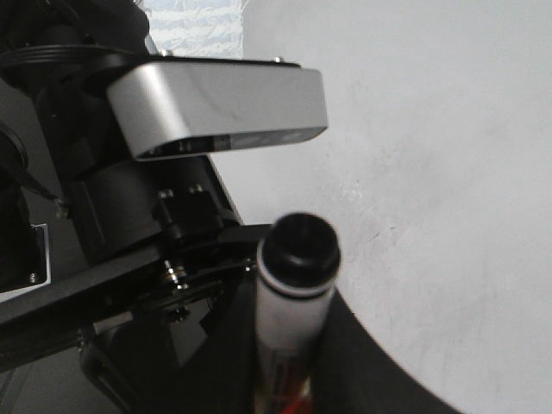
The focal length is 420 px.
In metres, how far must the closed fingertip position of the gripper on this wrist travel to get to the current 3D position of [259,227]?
0.080

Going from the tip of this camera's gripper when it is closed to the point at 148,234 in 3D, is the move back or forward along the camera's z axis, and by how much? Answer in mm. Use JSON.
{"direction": "forward", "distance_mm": 38}

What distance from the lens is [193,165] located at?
0.181 m

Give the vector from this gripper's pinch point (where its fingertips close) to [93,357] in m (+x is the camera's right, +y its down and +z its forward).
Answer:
(-0.060, 0.019, 0.018)

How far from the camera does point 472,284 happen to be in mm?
239

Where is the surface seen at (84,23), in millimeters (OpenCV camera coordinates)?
(-95, -86, 209)

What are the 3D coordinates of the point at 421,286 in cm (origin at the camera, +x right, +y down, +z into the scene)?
(8.6, 5.4, 25.6)

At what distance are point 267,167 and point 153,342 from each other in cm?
25.5

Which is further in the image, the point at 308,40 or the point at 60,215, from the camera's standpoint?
the point at 308,40

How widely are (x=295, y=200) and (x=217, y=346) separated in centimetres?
27.1

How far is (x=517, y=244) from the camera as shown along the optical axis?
0.233 meters

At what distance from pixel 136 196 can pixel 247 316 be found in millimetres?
86

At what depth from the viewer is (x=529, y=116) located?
25.7 cm

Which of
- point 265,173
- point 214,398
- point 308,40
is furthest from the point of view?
point 308,40

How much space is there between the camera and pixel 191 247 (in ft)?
0.534

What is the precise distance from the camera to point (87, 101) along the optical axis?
15.8 centimetres

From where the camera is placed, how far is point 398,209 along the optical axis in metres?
0.287

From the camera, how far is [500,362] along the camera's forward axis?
0.712 feet

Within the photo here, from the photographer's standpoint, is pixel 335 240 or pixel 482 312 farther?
pixel 482 312

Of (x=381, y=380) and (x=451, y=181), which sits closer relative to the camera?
(x=381, y=380)

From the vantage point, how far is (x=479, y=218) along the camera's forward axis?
0.250m

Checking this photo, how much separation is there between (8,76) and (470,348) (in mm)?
258

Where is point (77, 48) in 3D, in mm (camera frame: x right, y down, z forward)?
(-82, -61, 173)

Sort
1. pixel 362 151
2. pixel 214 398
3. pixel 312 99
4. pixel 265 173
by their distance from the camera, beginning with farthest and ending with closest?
pixel 265 173 > pixel 362 151 > pixel 312 99 > pixel 214 398

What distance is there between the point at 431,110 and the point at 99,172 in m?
0.231

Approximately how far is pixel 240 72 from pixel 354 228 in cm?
19.0

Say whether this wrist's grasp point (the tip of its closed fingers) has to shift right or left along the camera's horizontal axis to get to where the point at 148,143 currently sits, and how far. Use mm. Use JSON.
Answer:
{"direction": "left", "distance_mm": 39}
